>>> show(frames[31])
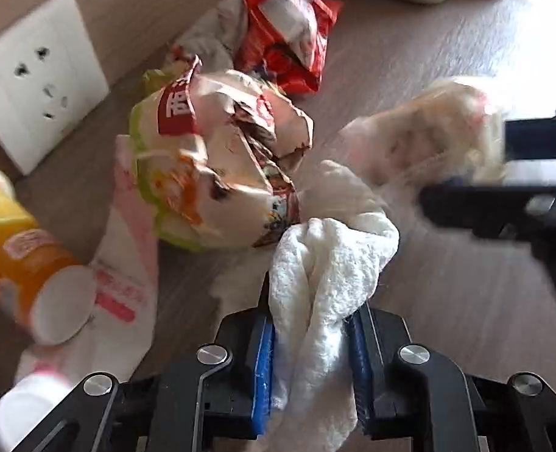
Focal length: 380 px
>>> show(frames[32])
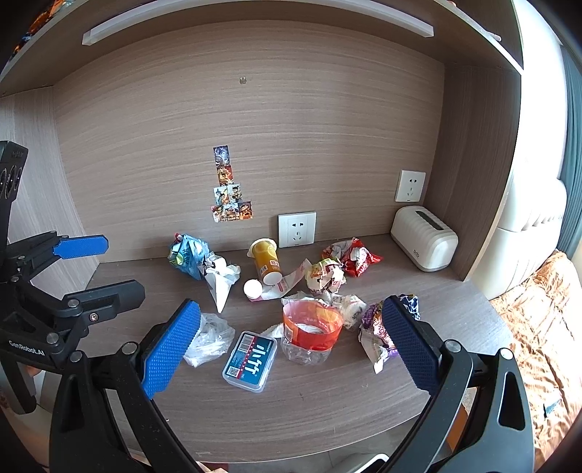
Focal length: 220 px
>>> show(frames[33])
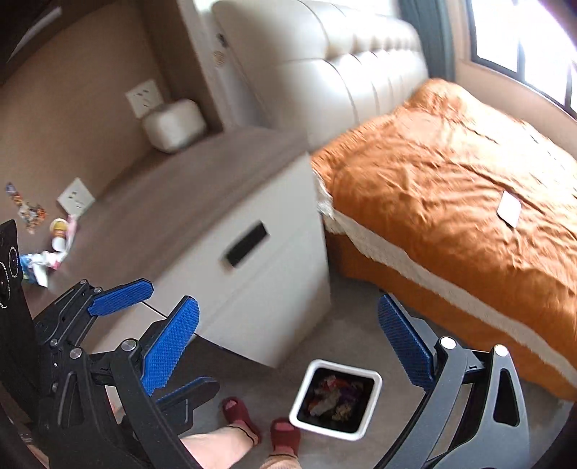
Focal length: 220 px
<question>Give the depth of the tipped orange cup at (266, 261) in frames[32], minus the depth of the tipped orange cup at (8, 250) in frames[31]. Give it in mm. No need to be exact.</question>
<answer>300 mm</answer>
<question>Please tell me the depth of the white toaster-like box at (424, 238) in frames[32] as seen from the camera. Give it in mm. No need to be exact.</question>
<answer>approx. 433 mm</answer>
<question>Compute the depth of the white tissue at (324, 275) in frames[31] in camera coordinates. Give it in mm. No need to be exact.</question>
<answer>approx. 101 mm</answer>
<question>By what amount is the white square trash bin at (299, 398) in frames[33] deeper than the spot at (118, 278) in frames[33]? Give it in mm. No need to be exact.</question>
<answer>approx. 271 mm</answer>
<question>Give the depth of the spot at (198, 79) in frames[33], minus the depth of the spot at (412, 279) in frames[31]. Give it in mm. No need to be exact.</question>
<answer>176 mm</answer>
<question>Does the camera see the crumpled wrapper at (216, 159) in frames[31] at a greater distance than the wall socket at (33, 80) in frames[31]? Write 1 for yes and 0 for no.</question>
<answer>0</answer>
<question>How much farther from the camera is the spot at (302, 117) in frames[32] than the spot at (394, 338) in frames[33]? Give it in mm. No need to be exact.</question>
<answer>291 mm</answer>
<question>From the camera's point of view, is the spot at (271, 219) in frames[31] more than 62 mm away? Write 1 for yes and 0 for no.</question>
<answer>1</answer>
